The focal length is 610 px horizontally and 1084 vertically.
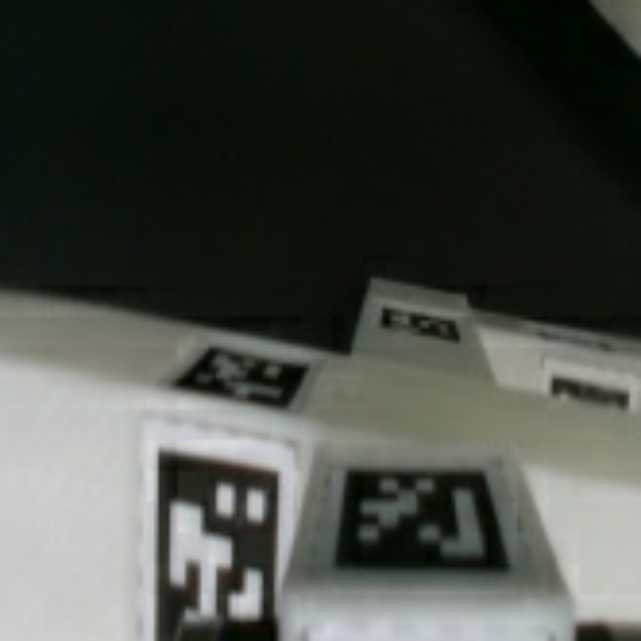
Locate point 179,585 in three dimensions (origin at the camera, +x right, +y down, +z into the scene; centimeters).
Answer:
(-2.3, 2.4, 10.2)

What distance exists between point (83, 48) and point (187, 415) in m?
0.122

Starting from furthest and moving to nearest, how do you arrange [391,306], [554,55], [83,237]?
[83,237] > [554,55] > [391,306]

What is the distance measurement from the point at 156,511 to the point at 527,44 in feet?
0.439

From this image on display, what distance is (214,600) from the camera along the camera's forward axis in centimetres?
10.2

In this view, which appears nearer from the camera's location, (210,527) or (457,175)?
(210,527)

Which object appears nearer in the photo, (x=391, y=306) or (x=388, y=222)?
(x=391, y=306)

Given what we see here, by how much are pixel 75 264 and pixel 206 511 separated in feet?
0.399

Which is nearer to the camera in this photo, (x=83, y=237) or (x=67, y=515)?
(x=67, y=515)

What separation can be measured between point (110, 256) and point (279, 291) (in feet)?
0.179

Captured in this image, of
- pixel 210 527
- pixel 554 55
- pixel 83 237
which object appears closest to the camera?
pixel 210 527

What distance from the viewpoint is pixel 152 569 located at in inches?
4.05

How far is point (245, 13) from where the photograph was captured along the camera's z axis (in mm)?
189

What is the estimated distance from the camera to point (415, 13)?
0.182 meters

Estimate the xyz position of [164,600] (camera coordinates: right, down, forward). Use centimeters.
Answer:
(-2.6, 2.6, 10.3)

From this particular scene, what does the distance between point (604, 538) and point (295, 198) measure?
11.9 cm

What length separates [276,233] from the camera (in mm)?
194

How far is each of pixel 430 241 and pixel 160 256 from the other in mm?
86

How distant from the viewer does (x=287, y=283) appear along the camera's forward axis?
0.640ft

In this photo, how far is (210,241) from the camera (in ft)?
0.646

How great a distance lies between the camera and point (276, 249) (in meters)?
0.194

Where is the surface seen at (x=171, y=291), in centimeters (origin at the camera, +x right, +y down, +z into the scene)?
(-4.7, -0.5, 20.0)

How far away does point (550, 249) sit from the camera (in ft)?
0.602
